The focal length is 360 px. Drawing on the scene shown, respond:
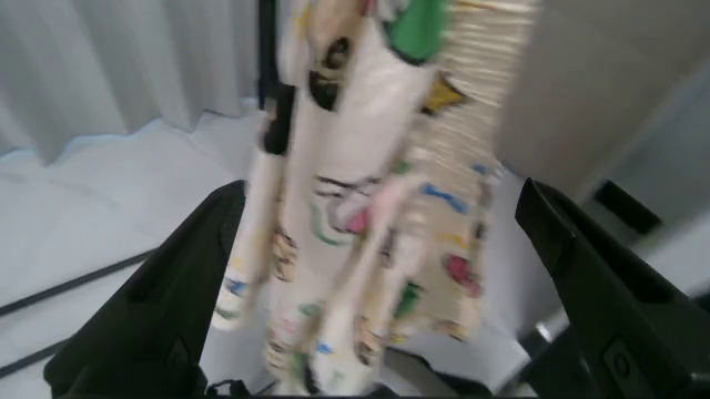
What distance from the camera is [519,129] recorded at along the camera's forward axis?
1.363 meters

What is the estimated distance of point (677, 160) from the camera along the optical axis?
1.171m

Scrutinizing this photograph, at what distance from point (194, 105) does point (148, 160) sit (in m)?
0.242

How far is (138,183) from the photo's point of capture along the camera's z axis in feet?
3.589

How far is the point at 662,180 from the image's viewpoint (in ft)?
4.015

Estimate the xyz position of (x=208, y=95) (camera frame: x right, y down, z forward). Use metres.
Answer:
(-0.517, -0.382, 1.276)

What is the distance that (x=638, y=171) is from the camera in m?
1.265

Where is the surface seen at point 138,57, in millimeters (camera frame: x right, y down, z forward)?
(-650, -442, 1076)

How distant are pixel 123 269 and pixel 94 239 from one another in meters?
0.140

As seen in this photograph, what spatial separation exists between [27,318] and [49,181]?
1.416ft

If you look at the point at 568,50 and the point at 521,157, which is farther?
the point at 521,157

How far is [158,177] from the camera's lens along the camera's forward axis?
1.121 meters

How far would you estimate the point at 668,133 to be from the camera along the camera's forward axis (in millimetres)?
1160

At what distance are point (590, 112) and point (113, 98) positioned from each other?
1.515m

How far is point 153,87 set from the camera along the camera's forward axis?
1.162 m

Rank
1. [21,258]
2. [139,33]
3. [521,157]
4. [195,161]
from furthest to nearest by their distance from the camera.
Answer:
[521,157], [195,161], [139,33], [21,258]

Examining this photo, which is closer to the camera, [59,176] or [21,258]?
[21,258]

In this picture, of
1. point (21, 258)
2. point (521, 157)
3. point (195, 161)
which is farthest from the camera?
point (521, 157)

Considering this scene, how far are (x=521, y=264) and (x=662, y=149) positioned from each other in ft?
2.047

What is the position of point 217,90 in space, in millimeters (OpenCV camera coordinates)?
(-475, -396, 1260)

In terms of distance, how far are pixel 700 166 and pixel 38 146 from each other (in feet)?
6.631

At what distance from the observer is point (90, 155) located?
112.2 cm
